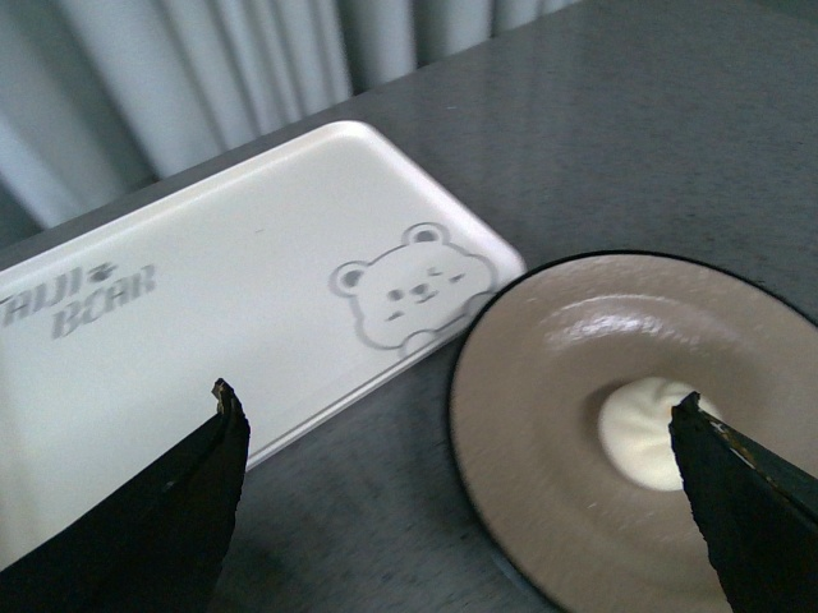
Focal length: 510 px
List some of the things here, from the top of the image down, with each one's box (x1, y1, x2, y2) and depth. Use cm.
- grey curtain: [0, 0, 571, 246], 45.4 cm
- white rectangular tray: [0, 121, 524, 568], 40.7 cm
- brown round plate: [450, 253, 818, 613], 29.8 cm
- white dough bun: [598, 377, 721, 492], 25.7 cm

